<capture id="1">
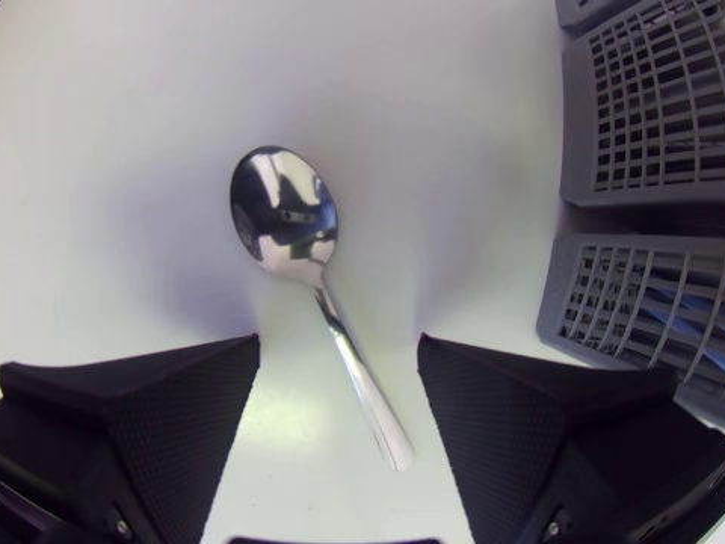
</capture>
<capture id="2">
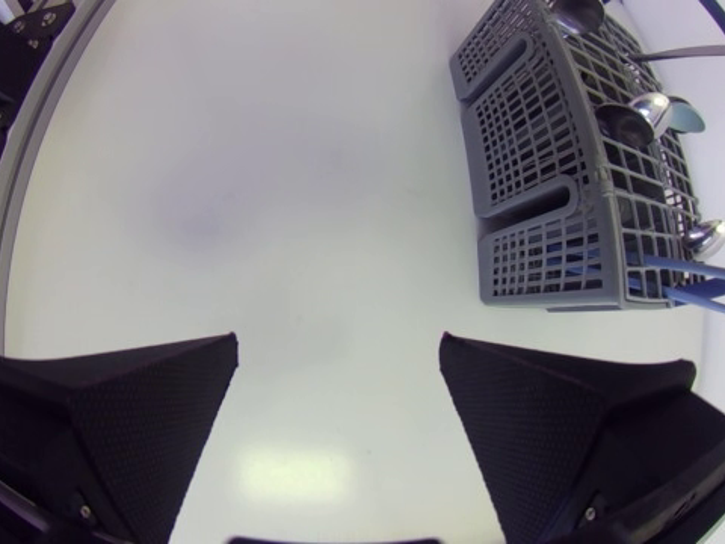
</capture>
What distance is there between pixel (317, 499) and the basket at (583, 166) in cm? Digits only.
24.9

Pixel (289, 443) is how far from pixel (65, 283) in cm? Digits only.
17.9

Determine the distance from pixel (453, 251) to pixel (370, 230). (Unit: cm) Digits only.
6.1

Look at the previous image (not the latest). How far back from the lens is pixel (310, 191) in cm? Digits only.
10.3

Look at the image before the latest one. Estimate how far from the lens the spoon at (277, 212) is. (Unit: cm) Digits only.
10.1

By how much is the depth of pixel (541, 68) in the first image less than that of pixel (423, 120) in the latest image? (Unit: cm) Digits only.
11.0

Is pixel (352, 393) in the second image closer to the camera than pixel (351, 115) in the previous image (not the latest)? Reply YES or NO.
NO

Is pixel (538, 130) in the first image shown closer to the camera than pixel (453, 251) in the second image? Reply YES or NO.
YES

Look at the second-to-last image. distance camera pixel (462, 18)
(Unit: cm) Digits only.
11.7

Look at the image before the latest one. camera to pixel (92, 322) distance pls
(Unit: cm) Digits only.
10.2

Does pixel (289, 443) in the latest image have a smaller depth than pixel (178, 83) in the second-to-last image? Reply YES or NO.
NO

